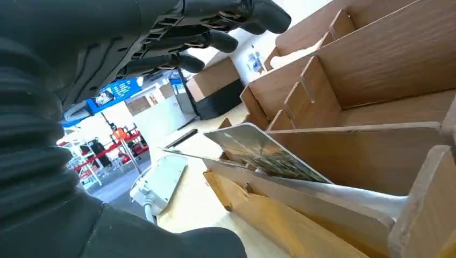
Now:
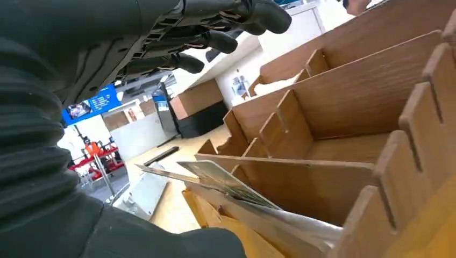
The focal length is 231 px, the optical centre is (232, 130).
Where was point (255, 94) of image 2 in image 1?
[272, 68]
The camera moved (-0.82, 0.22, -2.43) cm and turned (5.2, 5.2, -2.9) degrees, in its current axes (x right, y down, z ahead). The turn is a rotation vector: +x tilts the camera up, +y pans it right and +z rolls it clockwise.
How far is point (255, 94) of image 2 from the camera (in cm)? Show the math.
Match in image 1: (272, 68)
Lens distortion: small
With the camera's turn undone = (272, 68) rotated by (-5.2, -5.2, 2.9) degrees = (253, 92)
Parallax in x = 253 - 255 = -2 px, too small to triangulate
Depth ≈ 30.5 cm
